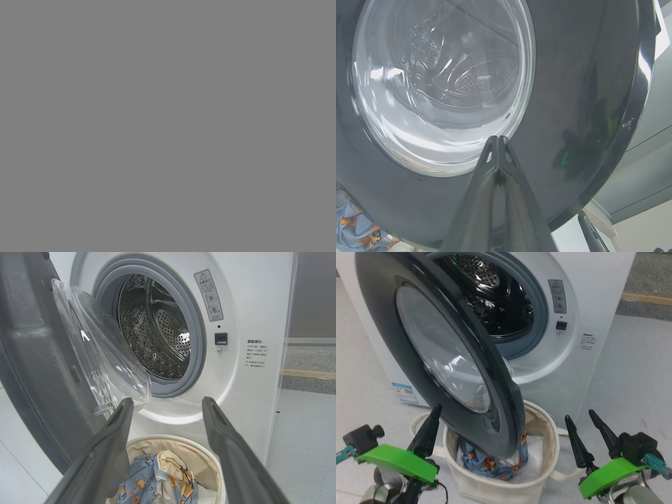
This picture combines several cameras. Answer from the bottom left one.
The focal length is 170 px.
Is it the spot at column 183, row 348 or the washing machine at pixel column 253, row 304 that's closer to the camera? the washing machine at pixel column 253, row 304
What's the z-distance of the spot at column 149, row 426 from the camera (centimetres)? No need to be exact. 56 centimetres
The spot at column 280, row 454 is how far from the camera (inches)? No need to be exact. 23 inches
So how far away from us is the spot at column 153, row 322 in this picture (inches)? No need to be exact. 29 inches
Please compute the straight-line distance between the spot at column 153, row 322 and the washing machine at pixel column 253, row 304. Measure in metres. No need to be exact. 0.53 metres
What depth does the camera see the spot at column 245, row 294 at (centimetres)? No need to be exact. 25 centimetres
